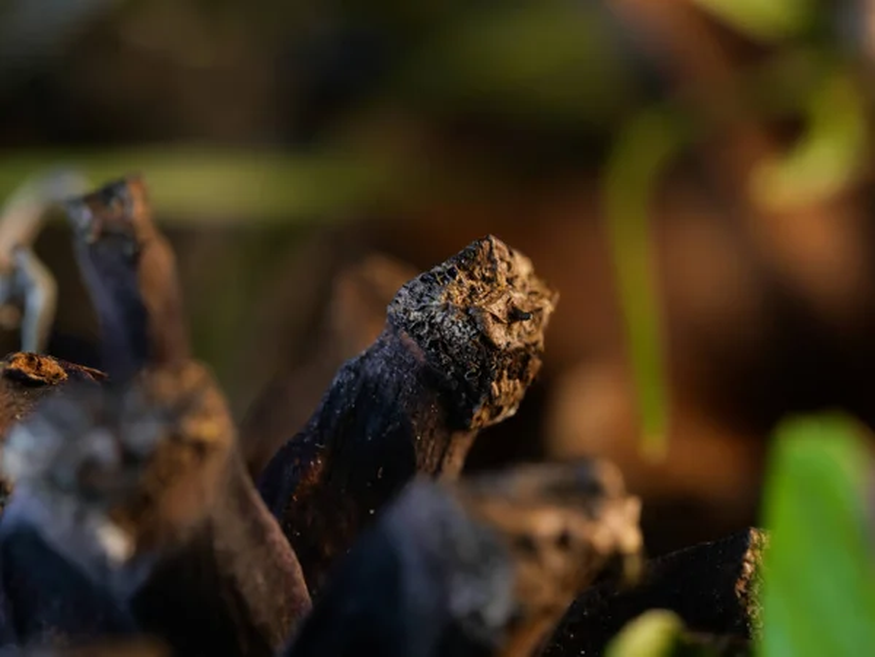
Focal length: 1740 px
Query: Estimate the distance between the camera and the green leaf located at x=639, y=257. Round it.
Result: About 12 cm.
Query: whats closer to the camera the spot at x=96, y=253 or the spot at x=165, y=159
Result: The spot at x=96, y=253.
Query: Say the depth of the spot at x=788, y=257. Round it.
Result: About 12 cm.
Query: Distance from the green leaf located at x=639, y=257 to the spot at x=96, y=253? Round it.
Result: About 6 cm.
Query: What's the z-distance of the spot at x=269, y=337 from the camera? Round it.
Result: About 14 cm.
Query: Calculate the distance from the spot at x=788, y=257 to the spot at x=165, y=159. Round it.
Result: About 5 cm.
